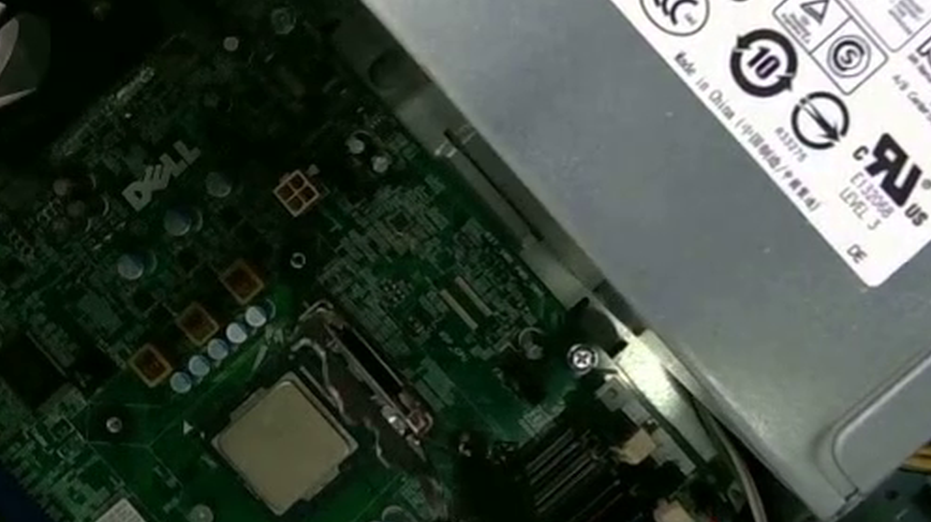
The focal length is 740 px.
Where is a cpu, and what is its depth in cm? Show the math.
Position in the image: (283, 442)
Opposite edges: (245, 402), (325, 487)
Span in pixels = sqrt((325 - 245)^2 + (487 - 402)^2) = 117 px
True span: about 3.5 cm
Depth = focal length * true span / span in pixels = 740 * 3.5 / 117 = 22.1 cm
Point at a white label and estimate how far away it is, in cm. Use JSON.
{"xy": [649, 6], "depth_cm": 7.6}
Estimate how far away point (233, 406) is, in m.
0.221
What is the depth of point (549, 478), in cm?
22.0
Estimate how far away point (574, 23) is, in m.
0.076
